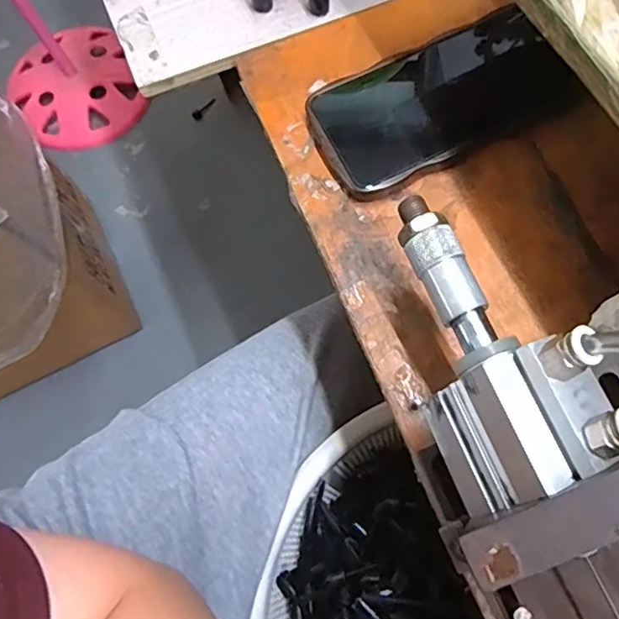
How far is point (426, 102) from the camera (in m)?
0.346
